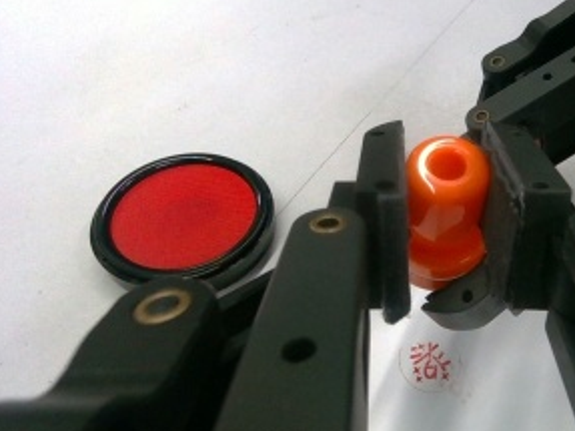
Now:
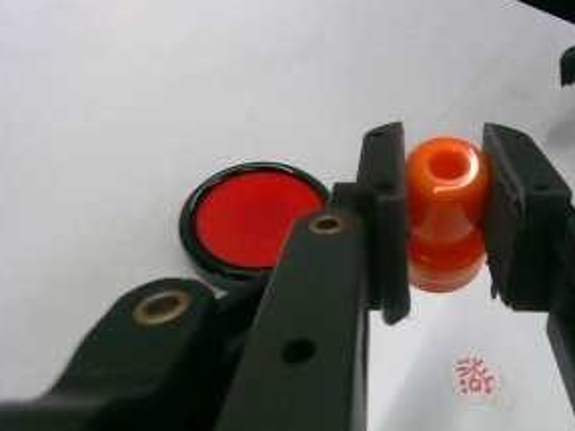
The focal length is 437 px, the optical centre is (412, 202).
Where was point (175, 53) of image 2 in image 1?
[92, 45]
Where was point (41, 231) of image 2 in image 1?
out of view
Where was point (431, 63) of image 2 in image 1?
[378, 33]
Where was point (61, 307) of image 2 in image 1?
out of view
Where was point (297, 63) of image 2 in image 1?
[230, 45]
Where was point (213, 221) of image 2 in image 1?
[130, 223]
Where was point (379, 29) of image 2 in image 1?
[321, 2]
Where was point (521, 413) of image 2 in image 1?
[482, 398]
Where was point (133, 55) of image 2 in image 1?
[43, 51]
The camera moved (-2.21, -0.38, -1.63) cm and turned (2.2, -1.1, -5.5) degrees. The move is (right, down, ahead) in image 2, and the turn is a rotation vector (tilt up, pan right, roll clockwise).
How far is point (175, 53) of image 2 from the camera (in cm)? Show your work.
Same point in image 1: (92, 45)
Lens distortion: small
Corrected for the turn = (92, 45) rotated by (-2.2, 1.1, 5.5) degrees = (124, 37)
Shift in x = 124 - 175 = -51 px
Pixels from centre = 124 - 412 = -288 px
Depth = (focal length × move right - pixels from centre × move ahead) / shift = (437 × (-2.21) - (-288) × (-1.63)) / (-51) = (-965.77 - 469.44) / (-51) = -1435.21 / (-51) = 28.1 cm
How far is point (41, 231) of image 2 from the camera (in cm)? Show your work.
Same point in image 1: out of view, so can't triangulate
Depth by eye ≈ 18.2 cm
